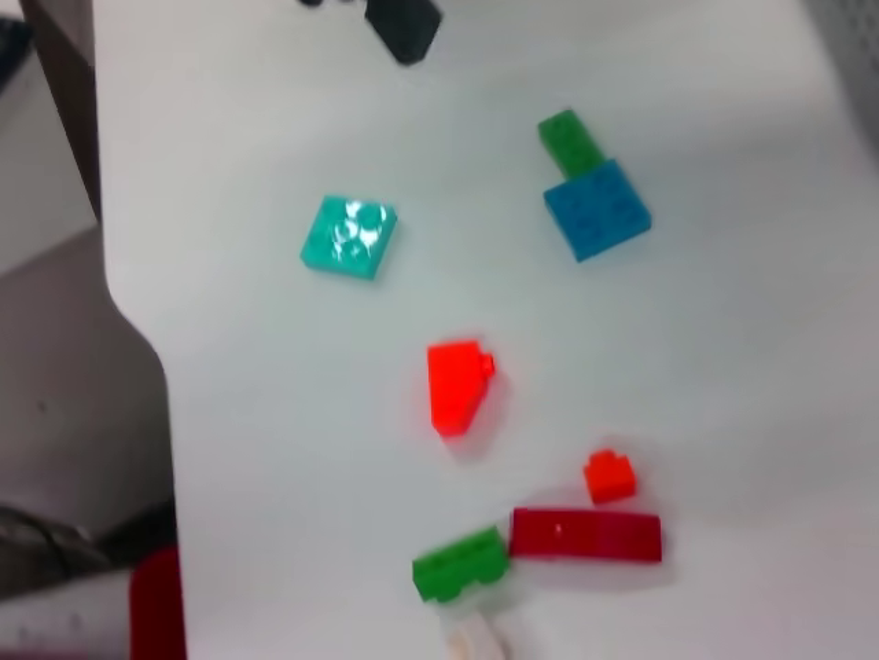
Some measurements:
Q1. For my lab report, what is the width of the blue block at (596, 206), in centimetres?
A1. About 3.1 cm.

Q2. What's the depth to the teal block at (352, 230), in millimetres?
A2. Somewhere near 338 mm.

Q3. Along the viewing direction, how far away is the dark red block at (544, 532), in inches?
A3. Roughly 10.7 in.

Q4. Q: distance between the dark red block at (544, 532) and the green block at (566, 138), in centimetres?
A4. ~15.9 cm

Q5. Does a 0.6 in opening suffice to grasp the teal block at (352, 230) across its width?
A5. no

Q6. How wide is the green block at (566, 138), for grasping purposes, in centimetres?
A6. Roughly 1.7 cm.

